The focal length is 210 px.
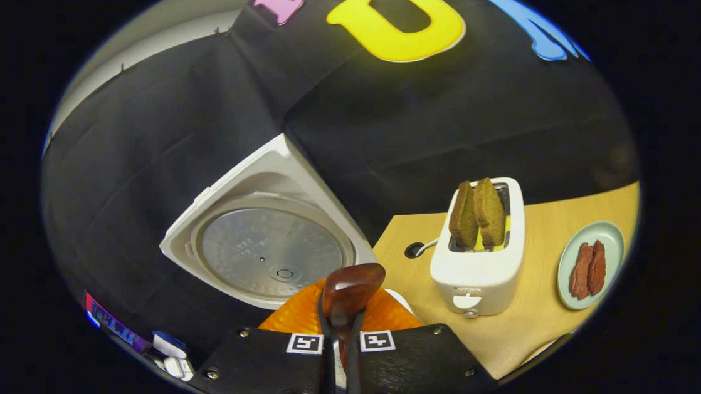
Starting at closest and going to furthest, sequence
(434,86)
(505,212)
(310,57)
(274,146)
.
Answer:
(274,146) < (505,212) < (434,86) < (310,57)

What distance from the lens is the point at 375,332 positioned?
0.218 feet

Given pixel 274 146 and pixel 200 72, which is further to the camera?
pixel 200 72

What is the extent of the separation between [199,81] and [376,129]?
841mm

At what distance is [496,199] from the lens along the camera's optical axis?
0.225 m

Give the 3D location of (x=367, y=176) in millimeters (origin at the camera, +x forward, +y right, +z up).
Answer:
(600, 50, 70)

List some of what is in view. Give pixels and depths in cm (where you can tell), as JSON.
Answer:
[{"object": "wooden table", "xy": [553, 321]}, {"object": "spoon", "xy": [350, 290], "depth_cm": 8.1}, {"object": "pale green plate", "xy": [609, 233]}, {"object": "white toaster", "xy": [479, 265], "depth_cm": 17.8}, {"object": "lid", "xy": [271, 252], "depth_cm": 18.7}]

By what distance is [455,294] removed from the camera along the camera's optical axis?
0.672 feet

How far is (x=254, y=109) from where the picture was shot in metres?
0.596

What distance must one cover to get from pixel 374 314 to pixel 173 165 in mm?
966

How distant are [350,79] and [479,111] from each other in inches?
12.71

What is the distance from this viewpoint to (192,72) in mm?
523

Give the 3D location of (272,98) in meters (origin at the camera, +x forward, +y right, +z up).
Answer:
(0.571, -0.260, 0.380)

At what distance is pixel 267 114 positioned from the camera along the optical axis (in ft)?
1.993

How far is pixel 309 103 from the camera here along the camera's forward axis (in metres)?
0.539

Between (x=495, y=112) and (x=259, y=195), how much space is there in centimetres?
43.7

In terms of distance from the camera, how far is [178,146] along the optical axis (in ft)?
2.026
